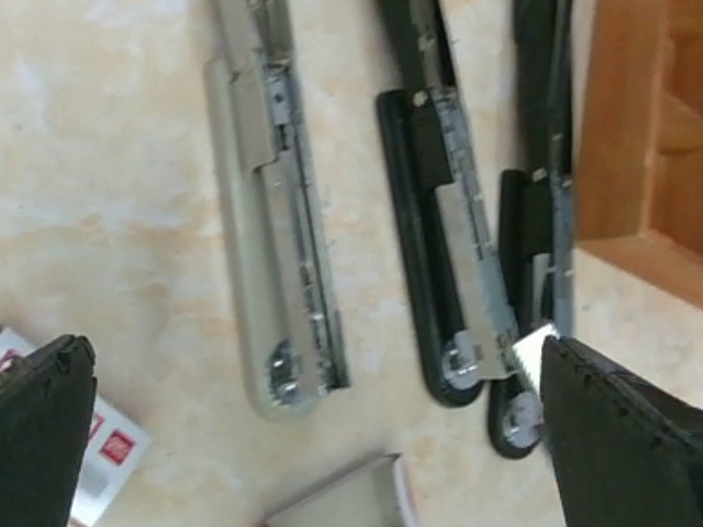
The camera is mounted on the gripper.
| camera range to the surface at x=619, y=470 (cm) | 11.4 |
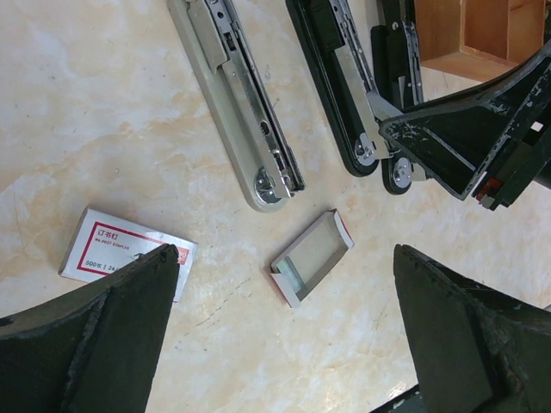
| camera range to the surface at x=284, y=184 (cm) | 24.2 |
